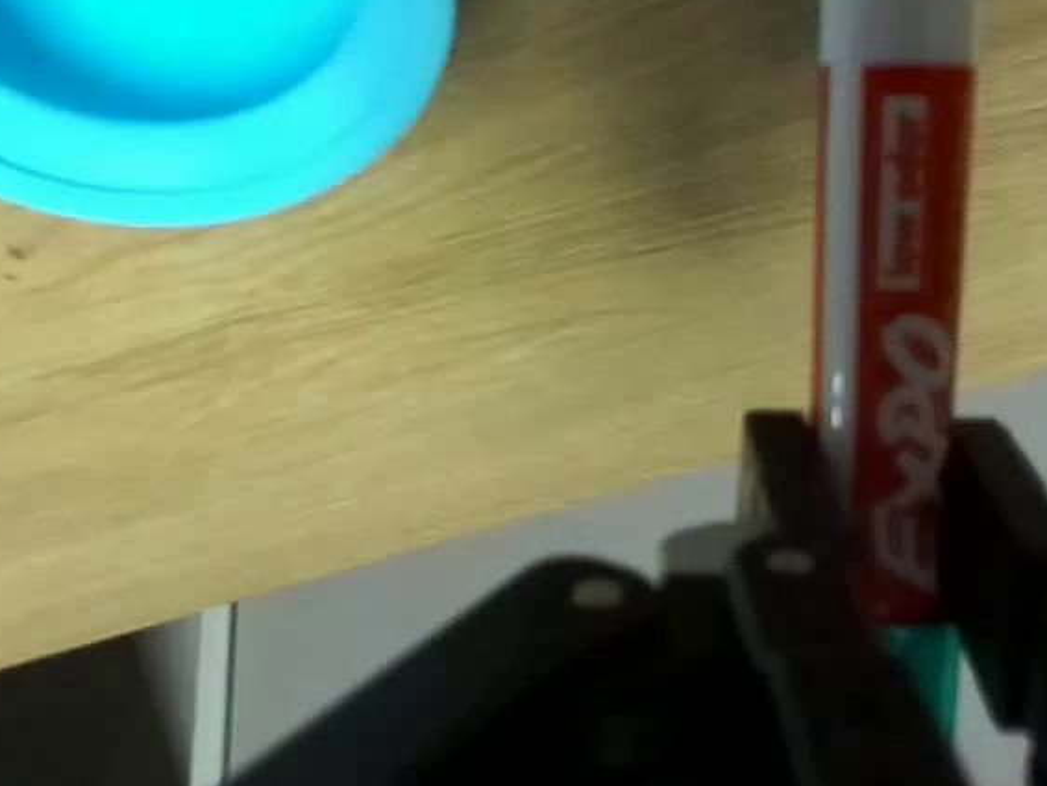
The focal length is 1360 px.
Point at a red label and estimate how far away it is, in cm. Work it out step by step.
Pixel: (918, 97)
Opposite edges: (901, 624), (918, 68)
Span in the image = √((918 - 901)² + (624 - 68)²) = 556 px
Real span ≈ 6.3 cm
Distance = focal length × real span / span in the image = 1360 × 6.3 / 556 = 15.4 cm
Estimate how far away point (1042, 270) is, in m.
0.377
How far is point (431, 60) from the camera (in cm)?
21.4
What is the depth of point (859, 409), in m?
0.154
